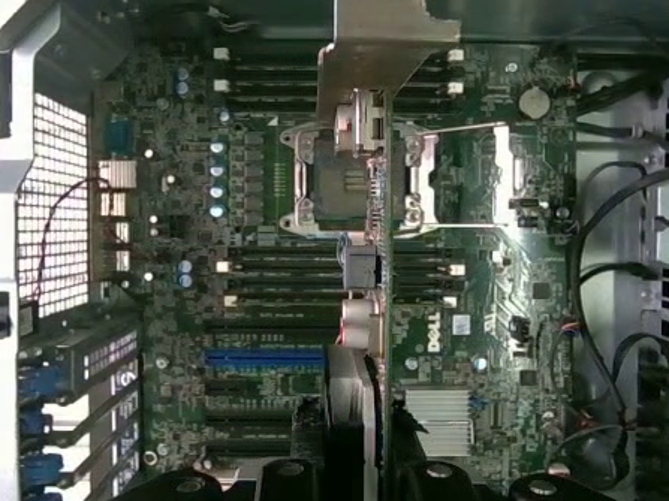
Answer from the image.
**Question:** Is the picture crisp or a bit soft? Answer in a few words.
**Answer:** A bit soft and grainy

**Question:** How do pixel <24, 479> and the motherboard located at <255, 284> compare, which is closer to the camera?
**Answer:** pixel <24, 479>

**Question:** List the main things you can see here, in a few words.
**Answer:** Green circuit board, memory slots, blue slot, heatsink, black cables, metal case

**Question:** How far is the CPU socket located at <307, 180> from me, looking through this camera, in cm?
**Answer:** ~38.3 cm

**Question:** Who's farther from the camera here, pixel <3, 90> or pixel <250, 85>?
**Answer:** pixel <250, 85>

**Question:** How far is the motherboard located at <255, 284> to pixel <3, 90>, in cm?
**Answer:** ~18.7 cm

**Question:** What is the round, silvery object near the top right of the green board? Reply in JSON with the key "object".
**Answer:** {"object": "coin cell battery"}

